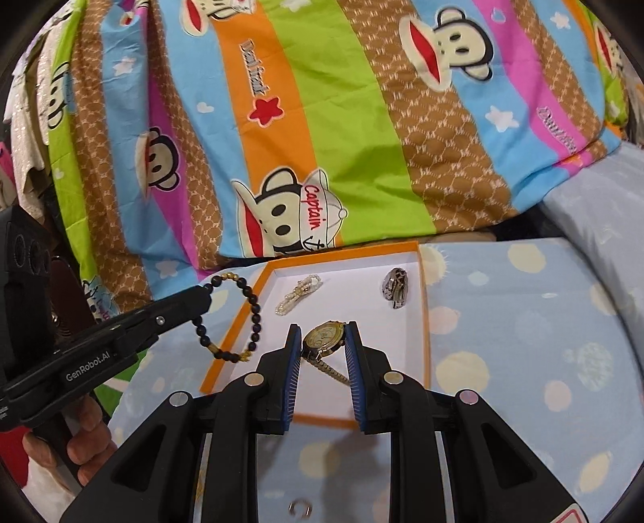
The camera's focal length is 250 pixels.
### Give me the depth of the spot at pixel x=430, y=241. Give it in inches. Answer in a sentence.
The range from the camera to the spot at pixel x=430, y=241 is 14 inches.

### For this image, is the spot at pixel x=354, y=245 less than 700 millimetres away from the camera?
yes

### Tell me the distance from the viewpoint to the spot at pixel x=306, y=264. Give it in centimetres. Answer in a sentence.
From the viewpoint of this photo, the spot at pixel x=306, y=264 is 34 centimetres away.

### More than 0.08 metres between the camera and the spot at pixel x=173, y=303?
yes

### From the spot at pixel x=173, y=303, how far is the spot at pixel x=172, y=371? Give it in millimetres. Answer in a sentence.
As the crow flies, the spot at pixel x=173, y=303 to the spot at pixel x=172, y=371 is 240 millimetres.

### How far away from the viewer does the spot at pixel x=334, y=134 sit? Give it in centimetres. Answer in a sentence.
The spot at pixel x=334, y=134 sits 39 centimetres from the camera.

